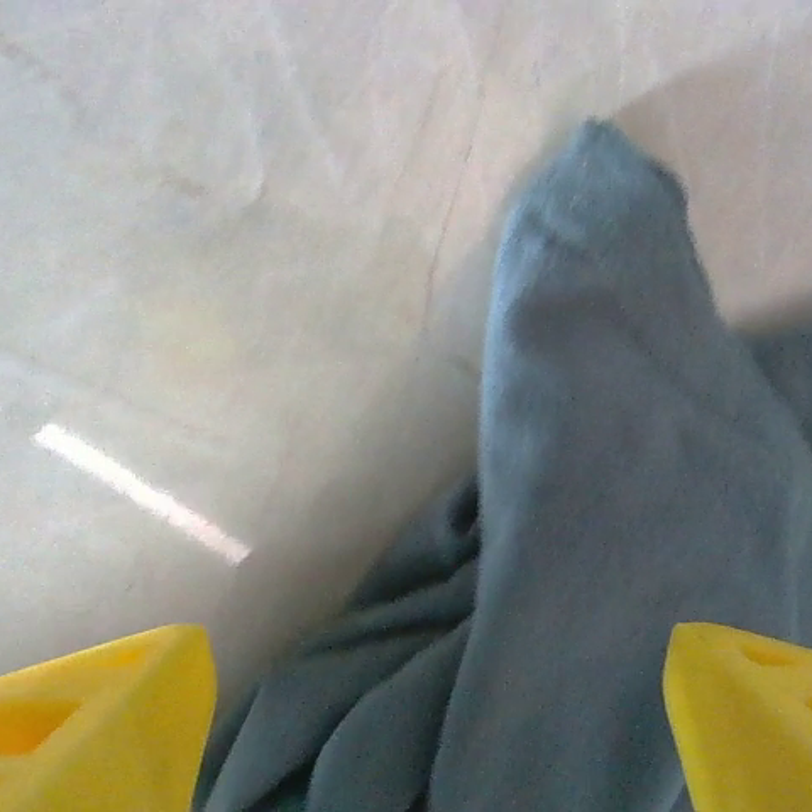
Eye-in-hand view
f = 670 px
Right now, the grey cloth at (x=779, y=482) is 100 mm from the gripper tips.
